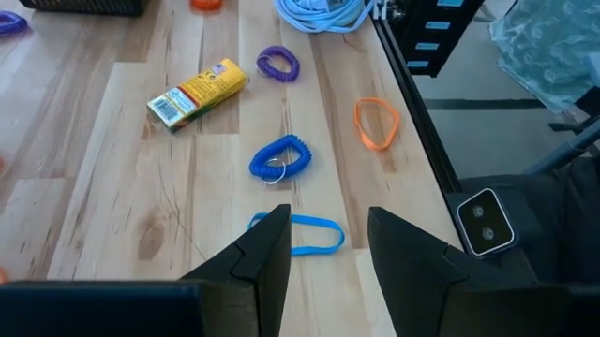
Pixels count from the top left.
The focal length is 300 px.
The z-distance from the camera to the point at (325, 287) is 22 centimetres.
The point at (508, 53) and the point at (505, 219) sit about 220 centimetres from each other.
When the point at (142, 87) and the point at (508, 53) are compared by camera distance, the farther is the point at (508, 53).
By my estimate, the point at (520, 74) is 185 centimetres from the camera.
The distance separating the point at (16, 51) and the point at (520, 74) is roughly 230 centimetres.
The point at (505, 219) has a depth from the camera of 21 centimetres.
From the point at (142, 87) to the point at (325, 287) it is 27 centimetres.
